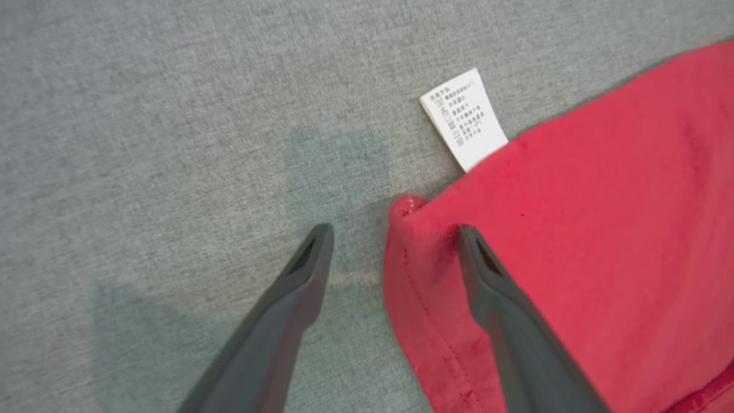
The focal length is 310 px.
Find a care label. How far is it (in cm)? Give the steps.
Pixel: (464, 119)
Edges: (446, 81), (488, 155)
Size in pixels = √((488 - 446)² + (155 - 81)²) = 85 px
Actual size ≈ 3.3 cm
Distance = focal length × actual size / size in pixels = 310 × 3.3 / 85 = 12.0 cm
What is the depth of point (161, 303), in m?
0.104
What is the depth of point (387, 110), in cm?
11.5
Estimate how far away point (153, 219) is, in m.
0.101
